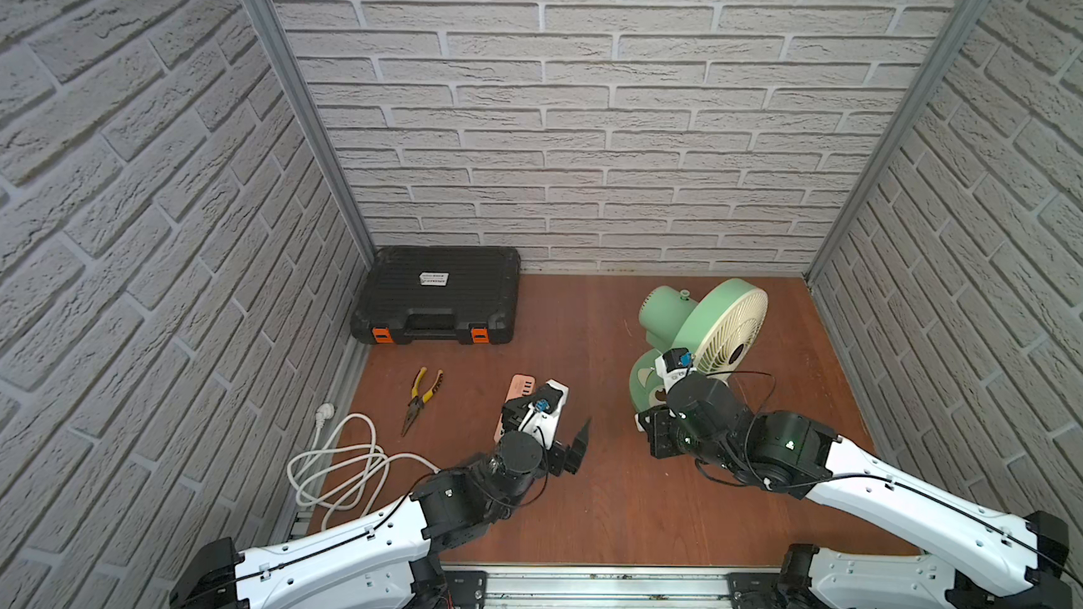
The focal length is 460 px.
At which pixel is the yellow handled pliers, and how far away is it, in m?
(416, 402), 0.975 m
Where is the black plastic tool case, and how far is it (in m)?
(438, 292), 1.095 m
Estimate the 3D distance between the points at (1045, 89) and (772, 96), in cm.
39.2
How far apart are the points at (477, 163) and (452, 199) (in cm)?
12.7
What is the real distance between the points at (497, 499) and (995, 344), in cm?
80.2
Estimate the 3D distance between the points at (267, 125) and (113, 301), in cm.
42.7
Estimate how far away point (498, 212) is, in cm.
111.2
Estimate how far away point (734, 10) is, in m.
0.784
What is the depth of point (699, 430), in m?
0.524
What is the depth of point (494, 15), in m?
0.790
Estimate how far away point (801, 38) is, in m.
0.816
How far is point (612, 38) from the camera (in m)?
0.815
